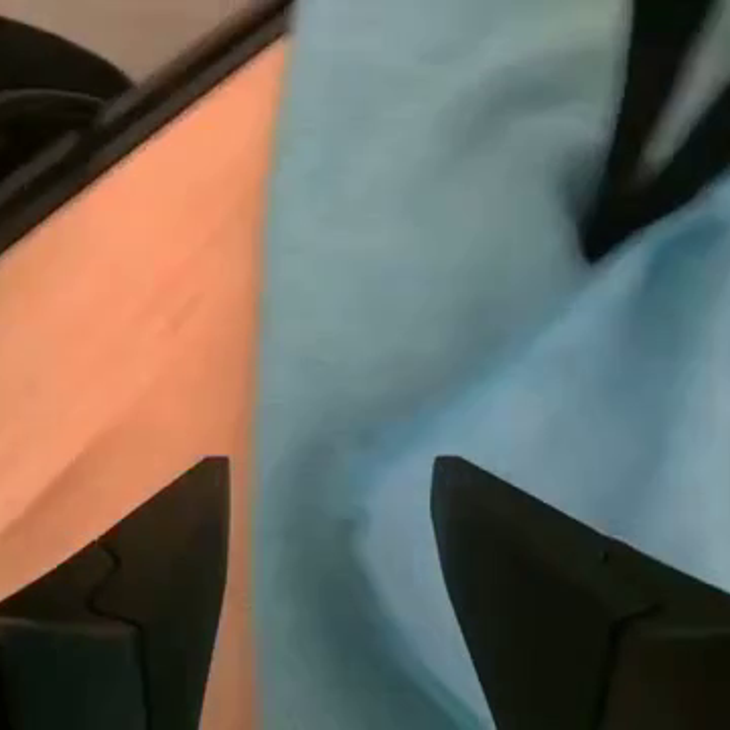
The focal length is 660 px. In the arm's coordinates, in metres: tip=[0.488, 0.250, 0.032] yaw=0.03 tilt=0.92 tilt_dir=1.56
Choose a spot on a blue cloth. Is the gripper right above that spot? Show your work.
Blue cloth: pixel (686, 384)
Where the gripper would land: (319, 546)
Gap right in the image ≈ 0.092 m
Gap up in the image ≈ 0.039 m
Image right, in the arm's axes = (cos(yaw), sin(yaw)) = (cos(0.03), sin(0.03)) = (1.000, 0.030)
Image up, in the arm's axes = (-sin(yaw), cos(yaw)) = (-0.030, 1.000)
Move = gap right · image right + gap up · image up = 0.092 · (1.000, 0.030) + 0.039 · (-0.030, 1.000) = (0.091, 0.042) m
New position = tip + move = (0.488, 0.250) + (0.091, 0.042) = (0.579, 0.292) m
Length of the move = √(0.091² + 0.042²) = 0.100 m
Lined up (within 0.02 m)? 0.100 ≥ 0.02, so no
